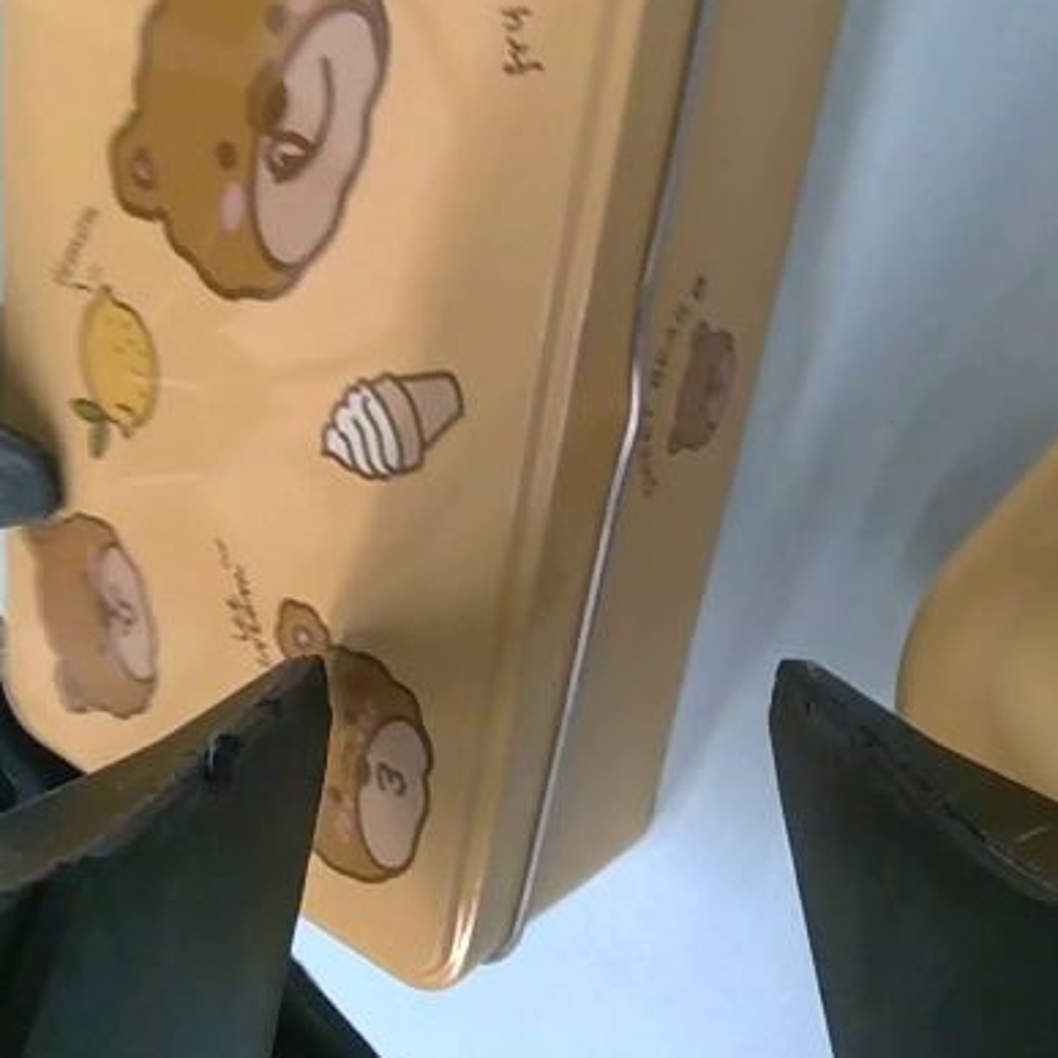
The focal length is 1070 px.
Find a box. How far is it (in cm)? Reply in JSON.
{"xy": [396, 197], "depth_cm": 12.9}
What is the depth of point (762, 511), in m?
0.169
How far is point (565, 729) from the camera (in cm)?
14.7
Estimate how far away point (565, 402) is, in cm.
12.2
